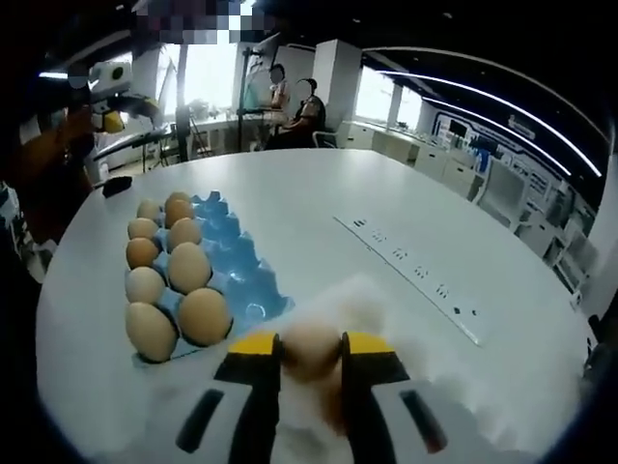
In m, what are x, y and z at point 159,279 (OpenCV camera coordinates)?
(-0.128, 0.035, 0.133)

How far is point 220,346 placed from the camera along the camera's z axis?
0.113 meters

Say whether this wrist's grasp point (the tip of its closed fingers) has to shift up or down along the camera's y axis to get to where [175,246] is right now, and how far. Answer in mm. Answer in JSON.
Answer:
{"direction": "up", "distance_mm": 47}

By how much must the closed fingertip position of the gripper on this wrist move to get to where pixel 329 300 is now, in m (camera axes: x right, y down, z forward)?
(0.003, -0.004, 0.033)

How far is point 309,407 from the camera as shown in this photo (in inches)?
3.53

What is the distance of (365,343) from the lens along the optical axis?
8.9cm

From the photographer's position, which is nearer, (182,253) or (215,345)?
(215,345)

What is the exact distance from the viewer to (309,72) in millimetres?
3385

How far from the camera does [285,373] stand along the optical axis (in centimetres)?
9.9

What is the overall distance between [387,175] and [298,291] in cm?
52.4

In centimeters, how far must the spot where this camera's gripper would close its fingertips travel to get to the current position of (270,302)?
5.7

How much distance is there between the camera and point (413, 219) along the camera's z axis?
14.36 inches

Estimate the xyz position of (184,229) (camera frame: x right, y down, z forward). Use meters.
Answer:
(-0.125, -0.008, 0.171)

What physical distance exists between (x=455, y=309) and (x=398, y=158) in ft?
11.705

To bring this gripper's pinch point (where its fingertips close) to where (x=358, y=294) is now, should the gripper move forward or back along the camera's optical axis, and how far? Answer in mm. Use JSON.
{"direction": "forward", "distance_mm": 41}

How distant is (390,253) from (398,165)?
0.622 meters

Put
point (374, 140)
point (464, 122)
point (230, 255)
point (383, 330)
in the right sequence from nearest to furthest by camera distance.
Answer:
point (383, 330), point (230, 255), point (374, 140), point (464, 122)

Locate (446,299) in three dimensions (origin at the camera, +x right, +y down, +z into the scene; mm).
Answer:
(171, 78, 209)

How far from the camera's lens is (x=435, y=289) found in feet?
0.725

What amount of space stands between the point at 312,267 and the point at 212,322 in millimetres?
135

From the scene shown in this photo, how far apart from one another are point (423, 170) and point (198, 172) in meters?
2.440

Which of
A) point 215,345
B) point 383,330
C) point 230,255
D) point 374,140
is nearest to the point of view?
point 215,345

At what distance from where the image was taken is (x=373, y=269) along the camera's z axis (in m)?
0.241

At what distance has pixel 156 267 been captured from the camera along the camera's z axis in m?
0.147

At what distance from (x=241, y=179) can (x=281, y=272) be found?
0.932ft

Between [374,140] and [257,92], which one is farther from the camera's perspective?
[374,140]

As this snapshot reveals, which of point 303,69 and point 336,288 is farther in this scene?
point 303,69
